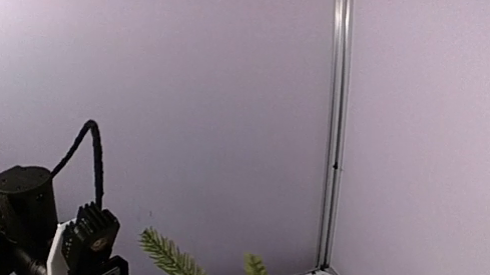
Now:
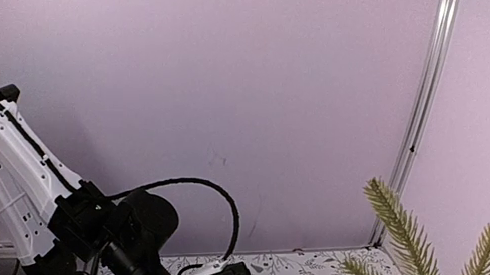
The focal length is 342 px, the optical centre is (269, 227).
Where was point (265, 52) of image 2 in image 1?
[165, 103]
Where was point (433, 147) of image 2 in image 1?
[354, 159]
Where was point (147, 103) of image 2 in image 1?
[69, 171]
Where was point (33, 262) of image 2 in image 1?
out of view
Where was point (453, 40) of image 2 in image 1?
[354, 48]
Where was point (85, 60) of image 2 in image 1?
[8, 140]
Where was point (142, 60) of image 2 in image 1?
[56, 132]
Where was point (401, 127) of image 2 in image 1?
[320, 146]
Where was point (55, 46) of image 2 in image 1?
out of view
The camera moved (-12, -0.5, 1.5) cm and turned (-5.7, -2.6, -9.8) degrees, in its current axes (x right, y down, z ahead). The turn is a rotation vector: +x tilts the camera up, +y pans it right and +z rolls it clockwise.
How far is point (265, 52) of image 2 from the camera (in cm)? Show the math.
Same point in image 1: (165, 103)
Lens distortion: too large to triangulate
Estimated depth ≈ 59.4 cm
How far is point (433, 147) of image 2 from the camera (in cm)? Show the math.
Same point in image 1: (354, 159)
Lens distortion: too large to triangulate
Estimated depth ≈ 71.1 cm
